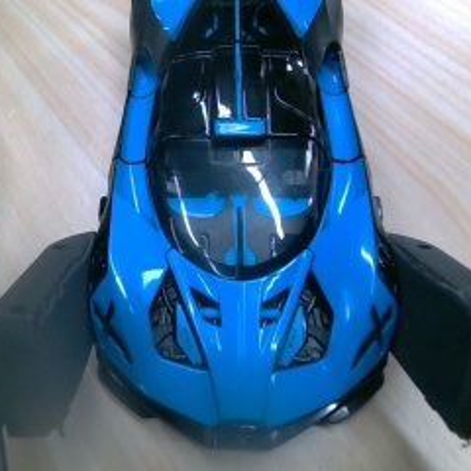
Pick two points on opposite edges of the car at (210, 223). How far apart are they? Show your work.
True size ≈ 5.5 cm
Endpoints: (101, 223), (381, 223)
Size in pixels = 381 - 101 = 280 px
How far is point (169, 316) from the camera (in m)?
0.077
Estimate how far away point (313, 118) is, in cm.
8.7
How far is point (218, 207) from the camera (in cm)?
8.1
